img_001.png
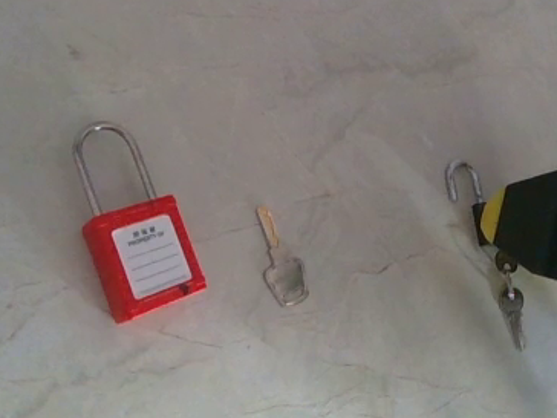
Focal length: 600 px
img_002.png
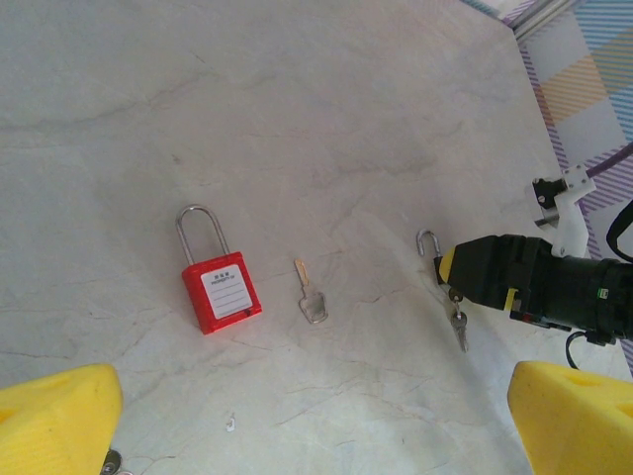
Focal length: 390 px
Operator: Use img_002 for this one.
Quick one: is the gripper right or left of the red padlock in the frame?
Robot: Right.
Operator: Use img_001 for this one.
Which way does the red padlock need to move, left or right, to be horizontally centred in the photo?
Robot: Right.
